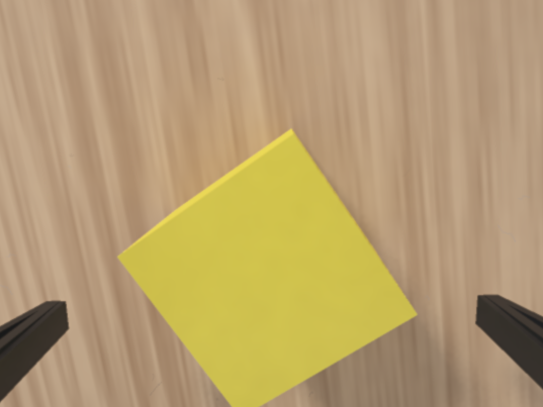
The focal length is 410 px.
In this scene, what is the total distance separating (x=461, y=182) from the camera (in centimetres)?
13.0

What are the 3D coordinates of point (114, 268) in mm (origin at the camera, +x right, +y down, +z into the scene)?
(-54, 22, 140)

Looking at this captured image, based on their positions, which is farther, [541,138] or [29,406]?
[29,406]

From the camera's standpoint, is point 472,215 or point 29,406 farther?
point 29,406

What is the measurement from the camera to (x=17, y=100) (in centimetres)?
13.0

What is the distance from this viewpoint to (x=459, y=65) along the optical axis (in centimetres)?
12.3

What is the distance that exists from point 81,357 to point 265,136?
0.10m

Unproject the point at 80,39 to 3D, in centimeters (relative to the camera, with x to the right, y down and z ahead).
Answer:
(-6.0, -5.1, 12.5)

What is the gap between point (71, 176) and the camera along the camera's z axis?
134 millimetres

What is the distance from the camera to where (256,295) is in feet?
0.29

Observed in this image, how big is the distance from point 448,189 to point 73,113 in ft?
0.40

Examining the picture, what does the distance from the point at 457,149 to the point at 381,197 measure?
2.7 centimetres

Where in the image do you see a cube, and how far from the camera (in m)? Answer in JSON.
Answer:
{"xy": [267, 277], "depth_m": 0.089}

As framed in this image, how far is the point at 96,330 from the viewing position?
0.477 feet

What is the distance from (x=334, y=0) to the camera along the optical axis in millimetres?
120

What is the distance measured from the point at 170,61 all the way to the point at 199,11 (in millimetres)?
17

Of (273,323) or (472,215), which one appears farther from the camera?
(472,215)

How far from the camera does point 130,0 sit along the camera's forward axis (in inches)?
4.82
